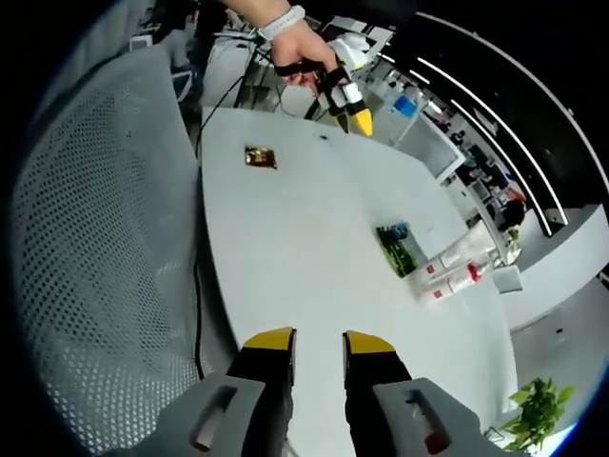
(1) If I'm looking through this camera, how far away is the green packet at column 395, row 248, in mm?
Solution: 393 mm
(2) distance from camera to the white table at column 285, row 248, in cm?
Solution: 27.5 cm
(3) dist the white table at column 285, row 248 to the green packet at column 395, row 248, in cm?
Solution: 23.6 cm
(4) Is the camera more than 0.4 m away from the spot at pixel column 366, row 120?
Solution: No
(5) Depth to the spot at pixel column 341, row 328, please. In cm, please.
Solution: 24.8 cm
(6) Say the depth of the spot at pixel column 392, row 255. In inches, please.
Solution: 14.8 in
